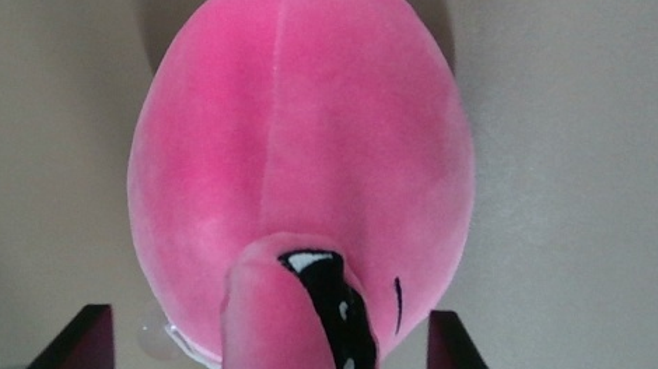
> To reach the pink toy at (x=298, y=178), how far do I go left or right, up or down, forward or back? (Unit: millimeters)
Roughly 9 millimetres right, 52 millimetres up and 5 millimetres back.
